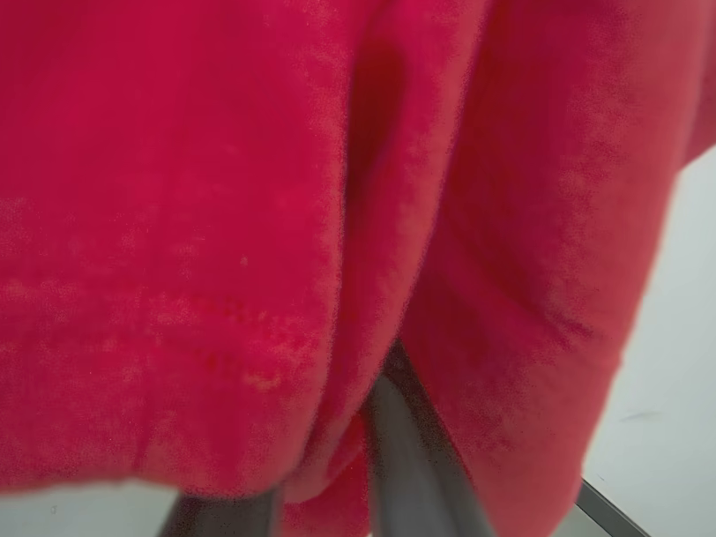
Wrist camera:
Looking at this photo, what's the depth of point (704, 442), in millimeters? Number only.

475

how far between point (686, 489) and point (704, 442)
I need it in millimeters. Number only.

66

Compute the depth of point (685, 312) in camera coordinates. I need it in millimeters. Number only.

457

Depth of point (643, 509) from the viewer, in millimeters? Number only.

534

